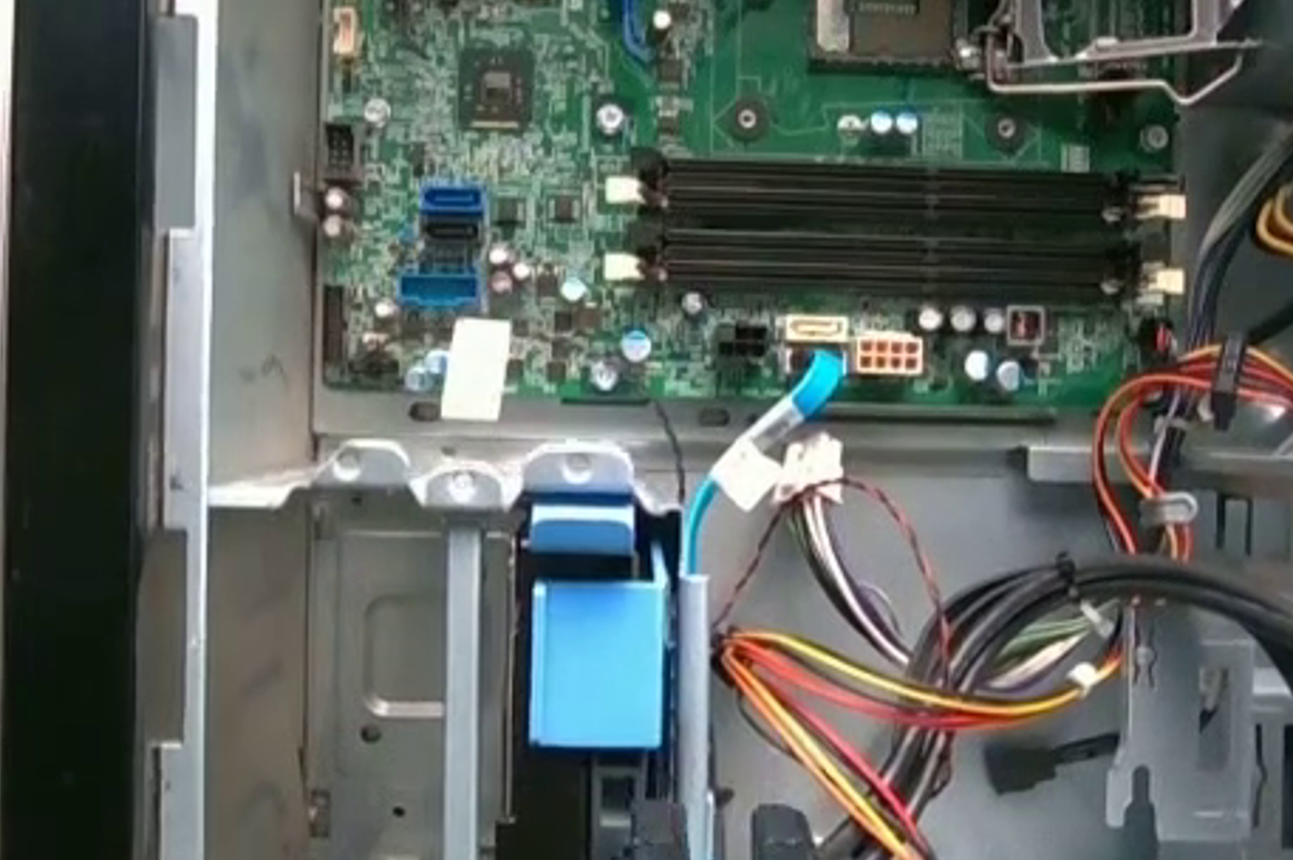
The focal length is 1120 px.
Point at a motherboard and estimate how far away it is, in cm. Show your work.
Location: (754, 46)
Opposite edges: (329, 69), (1184, 69)
Span in the image = 1184 − 329 = 855 px
Physical span ≈ 23.6 cm
Distance = focal length × physical span ÷ span in the image = 1120 × 23.6 ÷ 855 = 30.9 cm
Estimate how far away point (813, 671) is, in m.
0.265
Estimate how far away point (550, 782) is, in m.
0.180
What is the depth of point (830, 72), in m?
0.317
